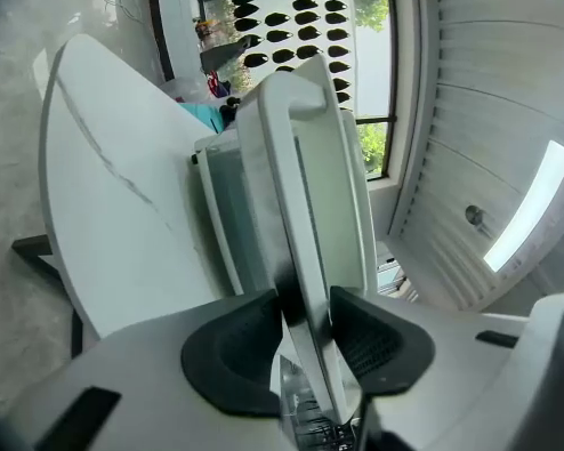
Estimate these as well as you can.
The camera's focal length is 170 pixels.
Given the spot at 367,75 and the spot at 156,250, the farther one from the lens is the spot at 367,75.
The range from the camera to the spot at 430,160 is 1.71 m.
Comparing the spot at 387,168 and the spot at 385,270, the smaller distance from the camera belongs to the spot at 387,168.
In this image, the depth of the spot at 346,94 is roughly 1.65 m.
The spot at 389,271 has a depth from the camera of 4.21 m.
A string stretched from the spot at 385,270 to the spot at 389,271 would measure 0.20 m.
